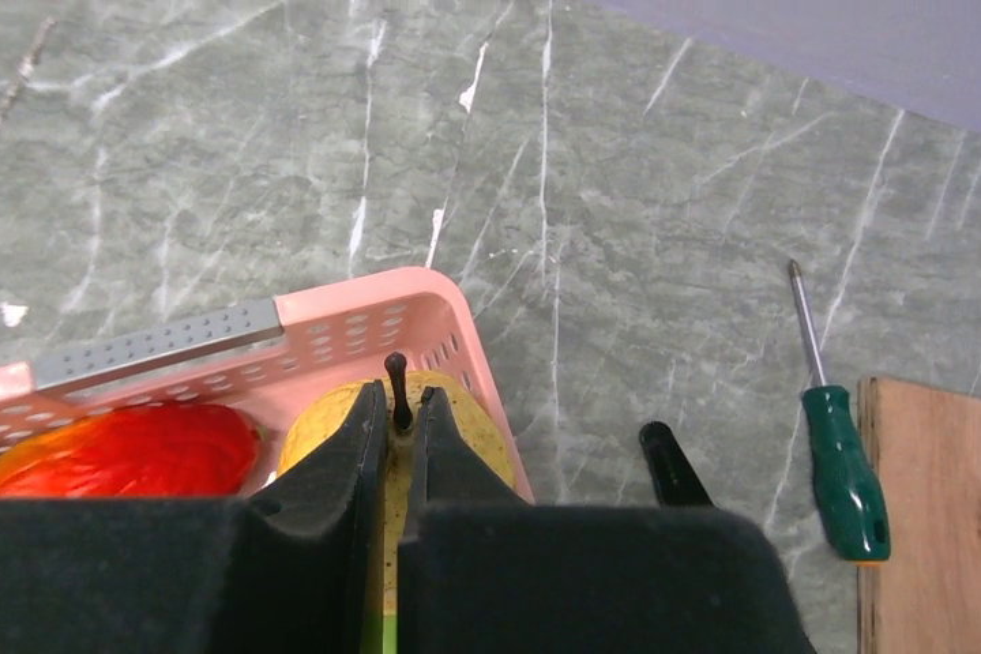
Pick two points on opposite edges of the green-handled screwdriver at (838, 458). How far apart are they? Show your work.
Actual size ≈ 15.4 cm
Edges: (789, 275), (867, 563)
Apparent size = √((867 - 789)² + (563 - 275)²) = 298 px
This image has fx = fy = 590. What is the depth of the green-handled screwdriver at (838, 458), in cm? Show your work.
Distance = focal length × actual size / apparent size = 590 × 15.4 / 298 = 30.5 cm
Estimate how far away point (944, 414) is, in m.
0.318
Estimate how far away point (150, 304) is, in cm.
27.9
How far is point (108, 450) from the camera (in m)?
0.214
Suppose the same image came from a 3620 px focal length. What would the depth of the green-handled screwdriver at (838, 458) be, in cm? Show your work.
Distance = focal length × actual size / apparent size = 3620 × 15.4 / 298 = 187.1 cm
